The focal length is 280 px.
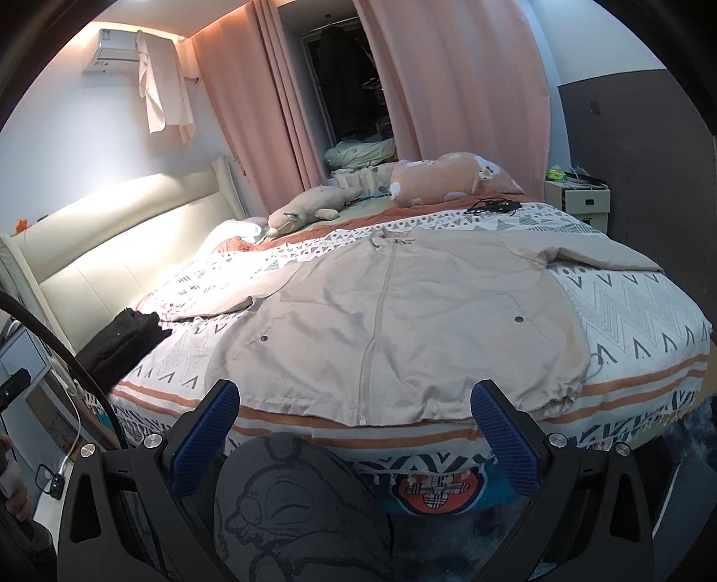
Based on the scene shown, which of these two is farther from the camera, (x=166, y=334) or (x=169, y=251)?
(x=169, y=251)

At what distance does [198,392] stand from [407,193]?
1.249m

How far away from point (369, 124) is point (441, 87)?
810mm

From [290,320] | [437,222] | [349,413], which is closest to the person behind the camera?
[349,413]

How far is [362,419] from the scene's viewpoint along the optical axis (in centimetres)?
31.7

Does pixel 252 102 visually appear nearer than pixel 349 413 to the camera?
No

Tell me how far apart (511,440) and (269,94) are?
2065 millimetres

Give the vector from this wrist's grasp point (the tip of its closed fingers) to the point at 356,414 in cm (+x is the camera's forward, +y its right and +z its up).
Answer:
(19.6, -0.1, -9.3)

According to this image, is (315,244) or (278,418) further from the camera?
(315,244)

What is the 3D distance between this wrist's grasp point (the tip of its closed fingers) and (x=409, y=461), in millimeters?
285

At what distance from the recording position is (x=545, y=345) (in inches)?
12.12

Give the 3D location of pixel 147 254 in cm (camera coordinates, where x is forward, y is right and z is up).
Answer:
(113.0, -104.8, 26.2)

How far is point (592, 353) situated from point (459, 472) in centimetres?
24.8

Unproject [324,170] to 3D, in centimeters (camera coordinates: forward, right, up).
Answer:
(179.8, -21.5, 94.1)

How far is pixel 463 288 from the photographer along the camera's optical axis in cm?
50.8

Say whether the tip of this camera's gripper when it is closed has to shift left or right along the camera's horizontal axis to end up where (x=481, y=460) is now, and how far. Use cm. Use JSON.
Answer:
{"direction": "right", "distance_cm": 16.4}

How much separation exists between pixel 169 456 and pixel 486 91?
207.7 centimetres

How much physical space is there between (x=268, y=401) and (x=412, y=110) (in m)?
1.825

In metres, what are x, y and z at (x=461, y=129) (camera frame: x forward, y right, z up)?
(1.468, 0.677, 1.131)

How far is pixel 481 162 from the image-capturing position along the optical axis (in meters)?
1.194

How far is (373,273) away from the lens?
2.258 ft

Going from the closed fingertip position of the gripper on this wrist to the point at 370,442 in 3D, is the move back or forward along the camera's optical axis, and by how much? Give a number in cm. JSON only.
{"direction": "forward", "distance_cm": 19.9}

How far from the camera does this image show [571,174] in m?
1.245

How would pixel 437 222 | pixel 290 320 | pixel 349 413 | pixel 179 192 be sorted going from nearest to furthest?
pixel 349 413 < pixel 290 320 < pixel 437 222 < pixel 179 192

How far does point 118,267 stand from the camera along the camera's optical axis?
3.163 feet

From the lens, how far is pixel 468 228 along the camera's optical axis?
2.772 feet

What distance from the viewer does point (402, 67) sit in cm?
130.8
